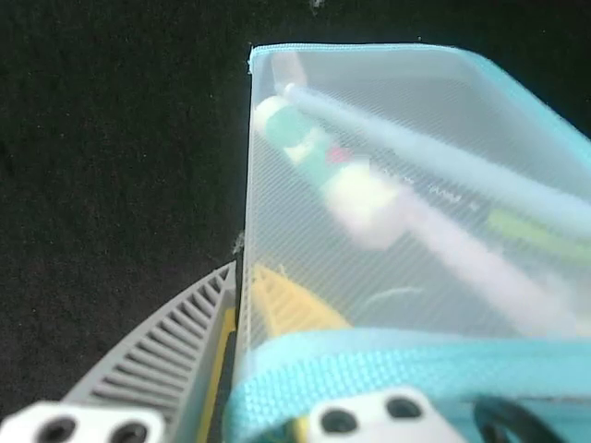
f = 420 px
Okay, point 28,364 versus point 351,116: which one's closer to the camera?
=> Point 351,116.
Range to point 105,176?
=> 24.5 centimeters.
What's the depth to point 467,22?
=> 23.4 centimeters.
